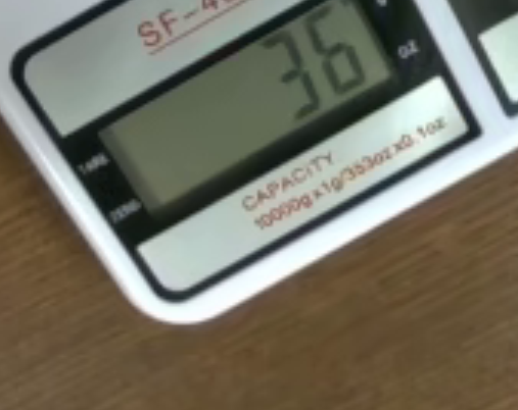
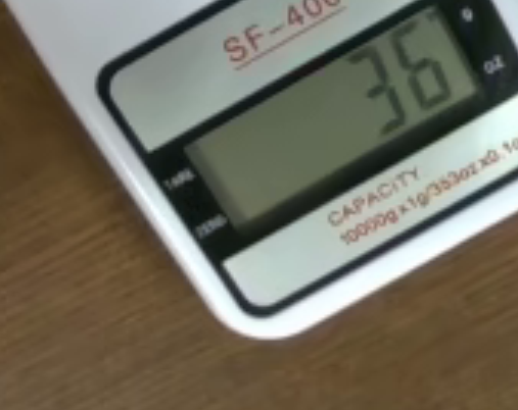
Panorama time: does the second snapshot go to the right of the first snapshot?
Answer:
no
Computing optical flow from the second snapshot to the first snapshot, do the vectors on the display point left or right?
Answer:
left
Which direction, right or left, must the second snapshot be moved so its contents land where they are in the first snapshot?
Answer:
left
